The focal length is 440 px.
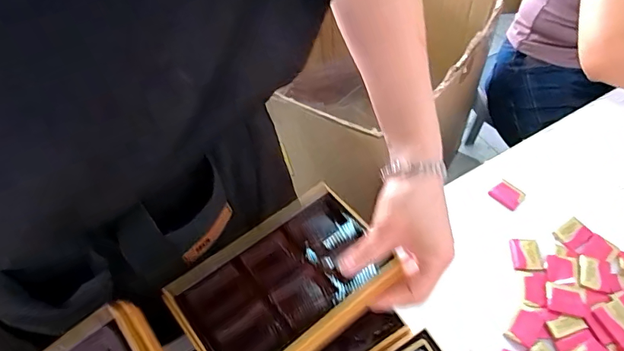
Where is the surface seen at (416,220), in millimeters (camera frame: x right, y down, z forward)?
(84, 36, 350)

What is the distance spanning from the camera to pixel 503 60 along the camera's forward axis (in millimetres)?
951

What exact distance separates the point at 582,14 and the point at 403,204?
0.52m

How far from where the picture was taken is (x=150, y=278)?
35.5 cm

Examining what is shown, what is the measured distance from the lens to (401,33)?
35.3 centimetres

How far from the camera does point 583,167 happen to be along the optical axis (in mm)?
584

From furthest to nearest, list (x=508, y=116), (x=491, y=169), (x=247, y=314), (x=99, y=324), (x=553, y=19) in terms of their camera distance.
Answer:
(x=508, y=116) → (x=553, y=19) → (x=491, y=169) → (x=247, y=314) → (x=99, y=324)

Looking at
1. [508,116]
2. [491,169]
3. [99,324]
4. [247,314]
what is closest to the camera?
[99,324]

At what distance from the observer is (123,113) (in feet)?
0.65

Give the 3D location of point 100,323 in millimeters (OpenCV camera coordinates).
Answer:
(-142, 101, 310)

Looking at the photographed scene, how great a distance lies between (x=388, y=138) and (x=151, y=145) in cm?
20.0

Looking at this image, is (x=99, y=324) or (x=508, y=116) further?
(x=508, y=116)

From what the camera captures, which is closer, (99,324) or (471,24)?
(99,324)

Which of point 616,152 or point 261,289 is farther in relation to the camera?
point 616,152

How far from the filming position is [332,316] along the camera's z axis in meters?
0.34

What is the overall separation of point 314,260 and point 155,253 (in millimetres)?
124

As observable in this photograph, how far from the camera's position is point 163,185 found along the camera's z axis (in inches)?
11.00

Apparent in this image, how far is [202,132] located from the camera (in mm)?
242

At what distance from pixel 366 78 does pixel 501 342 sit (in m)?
0.31

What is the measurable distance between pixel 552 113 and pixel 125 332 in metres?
0.84

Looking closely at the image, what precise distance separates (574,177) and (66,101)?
600 mm

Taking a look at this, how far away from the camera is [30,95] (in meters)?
0.17

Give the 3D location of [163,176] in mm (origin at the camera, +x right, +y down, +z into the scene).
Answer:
(-87, 1, 268)
